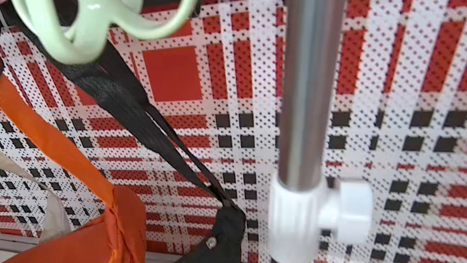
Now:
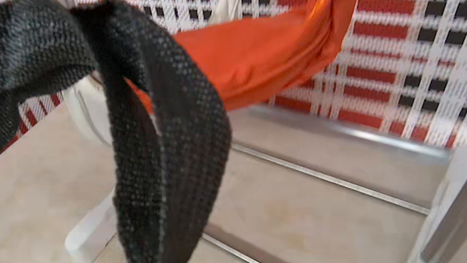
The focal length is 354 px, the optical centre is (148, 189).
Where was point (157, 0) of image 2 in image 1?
[5, 177]
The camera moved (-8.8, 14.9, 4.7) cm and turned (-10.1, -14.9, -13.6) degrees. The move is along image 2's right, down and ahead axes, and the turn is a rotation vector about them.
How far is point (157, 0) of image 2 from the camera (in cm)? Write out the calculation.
In image 1: (5, 177)
Lens distortion: small, but non-square pixels can throw off triangulation
Depth ≈ 69.3 cm
